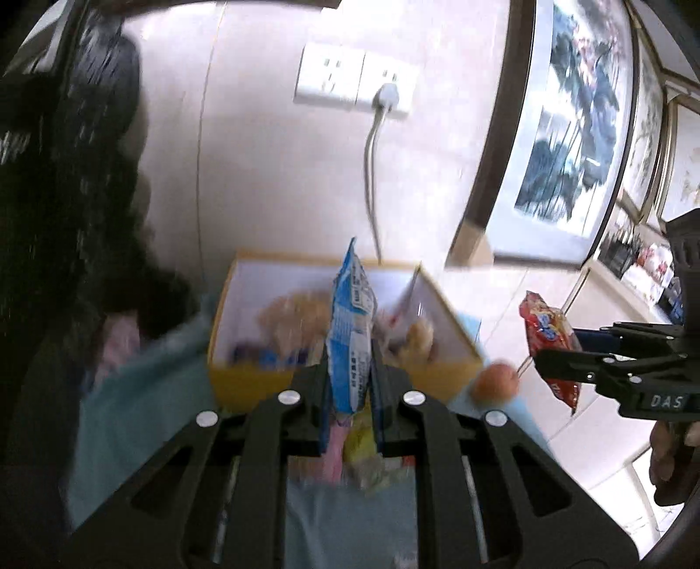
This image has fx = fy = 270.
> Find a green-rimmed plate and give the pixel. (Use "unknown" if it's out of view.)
unknown
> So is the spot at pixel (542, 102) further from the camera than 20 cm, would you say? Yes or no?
Yes.
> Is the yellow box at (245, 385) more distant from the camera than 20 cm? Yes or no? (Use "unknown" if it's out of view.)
Yes.
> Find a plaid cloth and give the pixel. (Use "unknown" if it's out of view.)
unknown
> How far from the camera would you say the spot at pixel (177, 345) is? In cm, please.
The spot at pixel (177, 345) sits 32.1 cm from the camera.
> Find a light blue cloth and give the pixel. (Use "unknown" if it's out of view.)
(144, 407)
